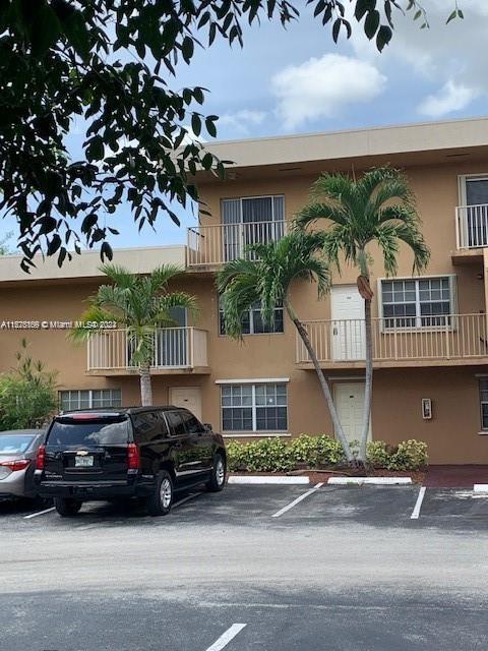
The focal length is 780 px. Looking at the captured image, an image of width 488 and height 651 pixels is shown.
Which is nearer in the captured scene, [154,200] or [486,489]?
[154,200]

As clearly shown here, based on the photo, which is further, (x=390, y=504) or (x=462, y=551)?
(x=390, y=504)

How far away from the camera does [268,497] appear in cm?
1509

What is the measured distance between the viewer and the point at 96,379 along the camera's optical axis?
75.6 ft

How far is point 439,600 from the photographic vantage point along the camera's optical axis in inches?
295

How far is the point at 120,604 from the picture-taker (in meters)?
7.56

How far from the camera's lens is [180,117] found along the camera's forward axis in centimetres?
491

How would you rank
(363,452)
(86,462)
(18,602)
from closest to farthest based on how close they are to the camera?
(18,602) → (86,462) → (363,452)

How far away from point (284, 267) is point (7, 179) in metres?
12.7

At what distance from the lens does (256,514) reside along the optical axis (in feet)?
43.5

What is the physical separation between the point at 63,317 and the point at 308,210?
9.59 metres

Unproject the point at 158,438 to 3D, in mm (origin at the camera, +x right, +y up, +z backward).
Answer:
(-1474, -1944, -13352)

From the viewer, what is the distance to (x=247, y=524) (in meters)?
12.3

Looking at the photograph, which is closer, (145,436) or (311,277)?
(145,436)

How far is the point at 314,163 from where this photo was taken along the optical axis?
68.7ft

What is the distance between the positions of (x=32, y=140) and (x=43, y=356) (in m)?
19.7

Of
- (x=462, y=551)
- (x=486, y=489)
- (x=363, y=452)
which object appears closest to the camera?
(x=462, y=551)

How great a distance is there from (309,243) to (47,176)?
13190 millimetres

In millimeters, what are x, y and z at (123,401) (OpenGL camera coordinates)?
(-3533, -2221, -22828)

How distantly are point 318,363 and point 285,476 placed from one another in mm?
2884

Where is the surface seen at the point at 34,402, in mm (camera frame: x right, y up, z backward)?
(-5614, -2052, -20812)

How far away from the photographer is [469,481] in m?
16.5

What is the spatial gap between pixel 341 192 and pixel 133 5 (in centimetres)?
1275
